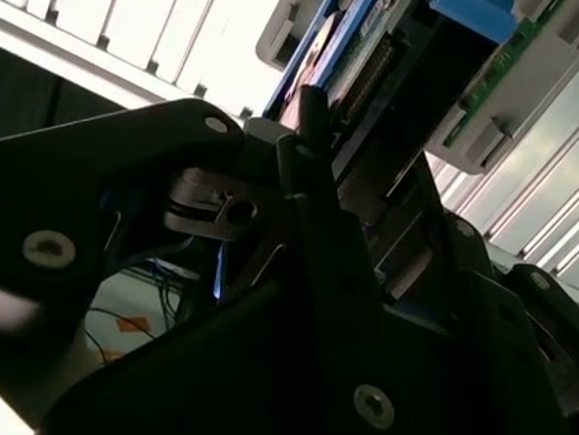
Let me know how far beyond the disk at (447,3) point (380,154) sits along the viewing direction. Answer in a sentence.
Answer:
Relative to the disk at (447,3), point (380,154) is further back by 2.4 centimeters.
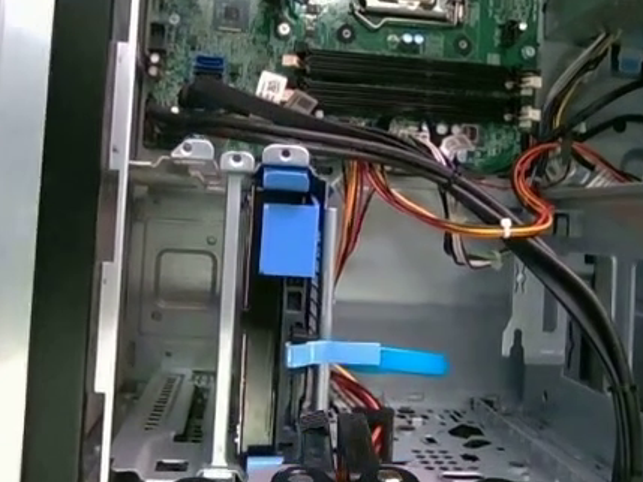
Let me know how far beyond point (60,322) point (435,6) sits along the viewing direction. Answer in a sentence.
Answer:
Relative to point (60,322), point (435,6) is further back by 17.0 centimeters.
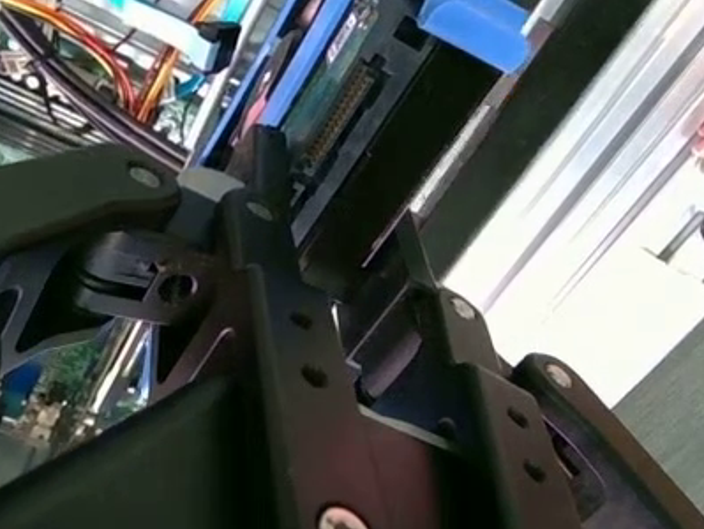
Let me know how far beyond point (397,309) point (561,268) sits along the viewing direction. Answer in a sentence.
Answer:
Relative to point (397,309), point (561,268) is further back by 34.1 centimeters.
